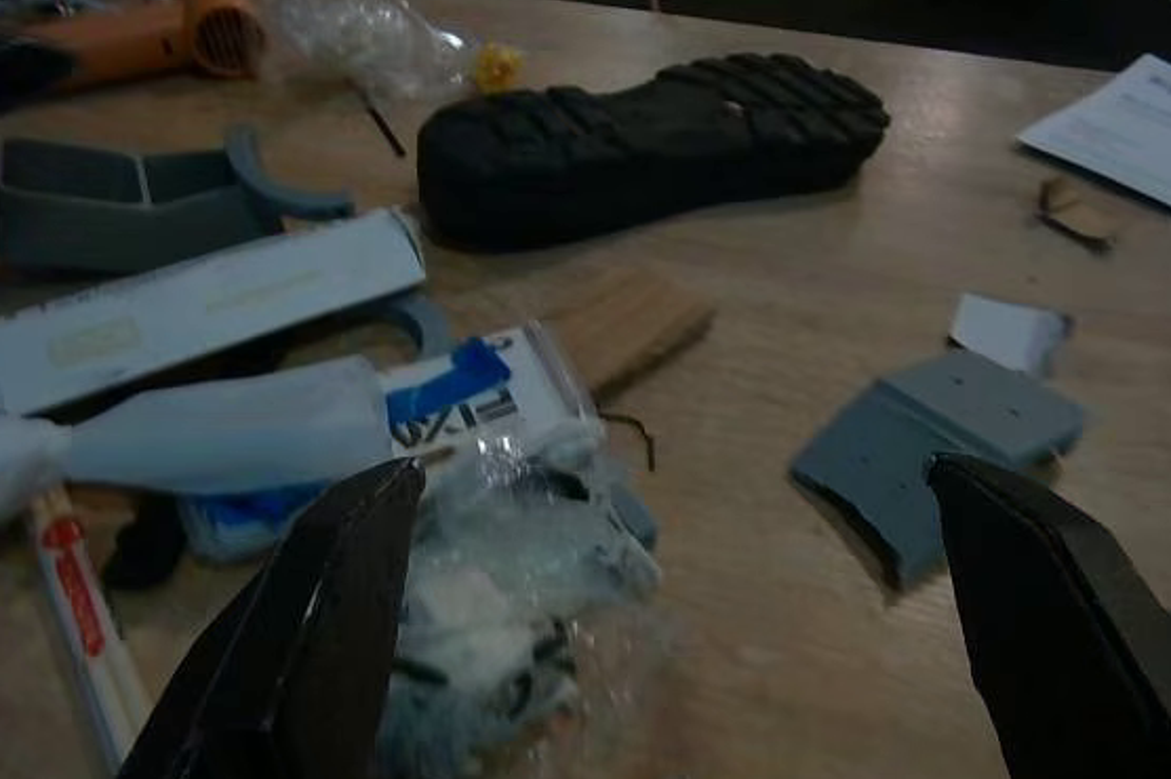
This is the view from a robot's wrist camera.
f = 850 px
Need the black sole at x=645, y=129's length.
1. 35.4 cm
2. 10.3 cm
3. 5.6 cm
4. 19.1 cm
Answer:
4
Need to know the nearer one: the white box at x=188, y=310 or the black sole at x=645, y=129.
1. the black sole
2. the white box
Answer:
2
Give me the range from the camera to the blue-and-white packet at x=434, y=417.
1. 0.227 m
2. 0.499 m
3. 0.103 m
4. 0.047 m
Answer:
1
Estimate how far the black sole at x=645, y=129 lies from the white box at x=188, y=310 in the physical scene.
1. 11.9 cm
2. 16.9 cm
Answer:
2
